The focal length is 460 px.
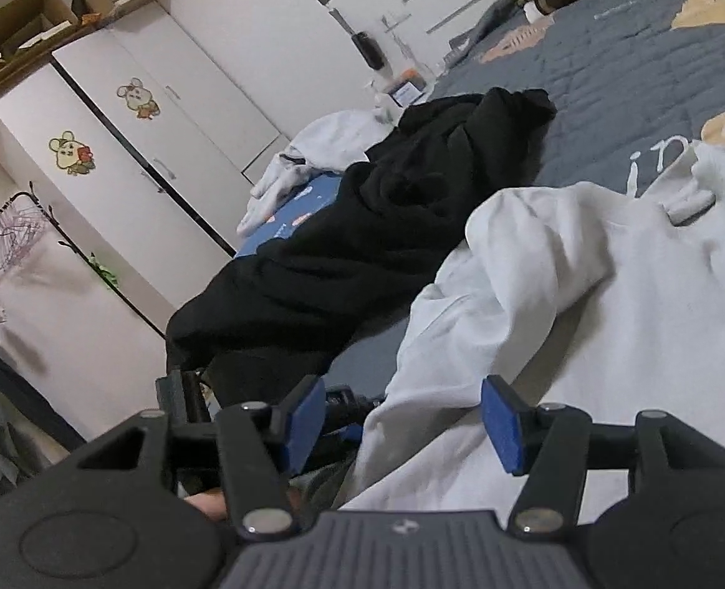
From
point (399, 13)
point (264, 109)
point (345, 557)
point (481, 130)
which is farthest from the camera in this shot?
point (264, 109)

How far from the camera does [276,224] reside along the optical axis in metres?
1.141

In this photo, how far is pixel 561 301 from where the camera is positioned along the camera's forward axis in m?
0.273

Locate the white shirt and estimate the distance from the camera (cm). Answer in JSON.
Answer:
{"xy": [721, 295], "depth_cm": 21.3}

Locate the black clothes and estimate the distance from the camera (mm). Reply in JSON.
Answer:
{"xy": [360, 242], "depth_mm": 458}

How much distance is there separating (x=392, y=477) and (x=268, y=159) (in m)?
2.364

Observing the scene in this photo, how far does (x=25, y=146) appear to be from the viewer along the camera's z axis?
160.1 centimetres

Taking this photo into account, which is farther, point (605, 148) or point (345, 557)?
point (605, 148)

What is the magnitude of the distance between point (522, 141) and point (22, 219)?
2.241 metres

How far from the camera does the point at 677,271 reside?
250 millimetres

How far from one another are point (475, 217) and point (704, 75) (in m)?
0.357

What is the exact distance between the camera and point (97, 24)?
1.819 m

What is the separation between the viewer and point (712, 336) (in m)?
0.203

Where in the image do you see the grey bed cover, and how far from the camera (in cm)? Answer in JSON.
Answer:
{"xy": [629, 63], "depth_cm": 53.5}

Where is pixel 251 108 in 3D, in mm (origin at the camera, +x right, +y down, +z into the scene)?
(-640, -1036, 2413)

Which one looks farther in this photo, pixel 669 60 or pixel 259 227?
pixel 259 227

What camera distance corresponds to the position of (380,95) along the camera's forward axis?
1764mm

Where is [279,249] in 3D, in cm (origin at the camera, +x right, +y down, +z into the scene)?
(-9.5, -5.1, 52.2)

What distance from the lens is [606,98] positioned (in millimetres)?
513

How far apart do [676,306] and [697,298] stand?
15 mm
